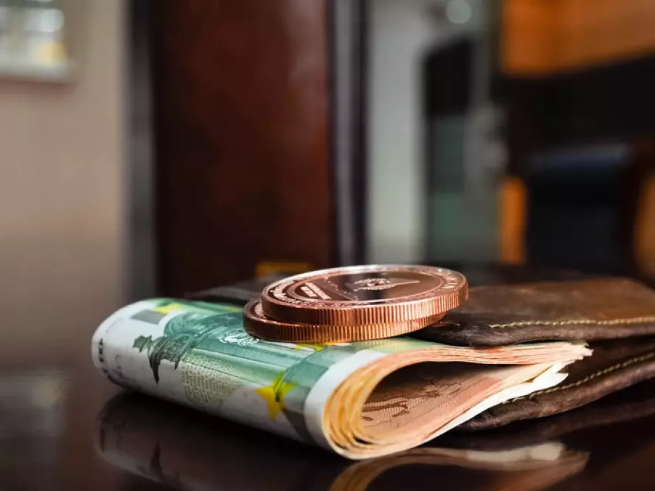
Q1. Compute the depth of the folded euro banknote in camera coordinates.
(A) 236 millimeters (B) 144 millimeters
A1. (A)

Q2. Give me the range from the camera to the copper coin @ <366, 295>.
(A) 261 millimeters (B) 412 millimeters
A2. (A)

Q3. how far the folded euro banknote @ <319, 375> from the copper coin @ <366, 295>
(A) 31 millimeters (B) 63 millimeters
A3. (A)

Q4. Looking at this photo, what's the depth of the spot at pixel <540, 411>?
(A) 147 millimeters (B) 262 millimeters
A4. (B)

